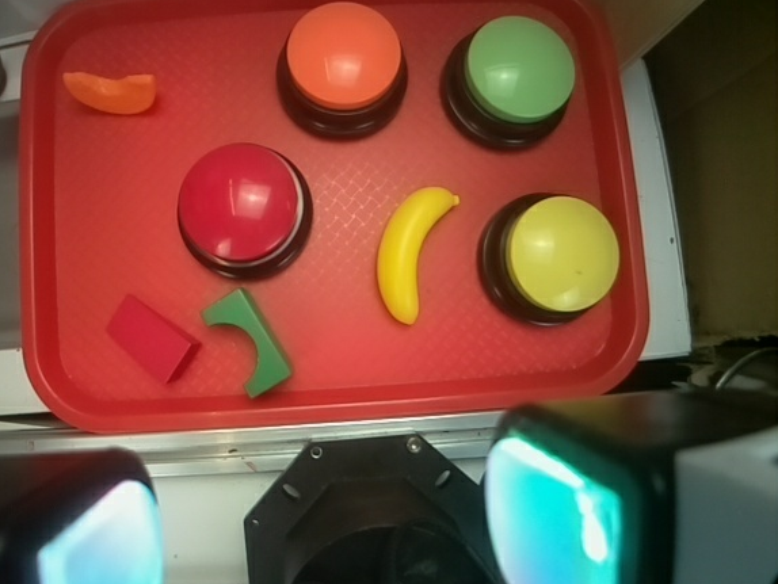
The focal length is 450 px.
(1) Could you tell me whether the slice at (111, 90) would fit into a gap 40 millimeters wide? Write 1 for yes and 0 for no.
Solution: 1
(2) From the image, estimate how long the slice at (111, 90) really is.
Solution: 58 millimeters.
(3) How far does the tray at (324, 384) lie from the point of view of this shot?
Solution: 294 millimeters.
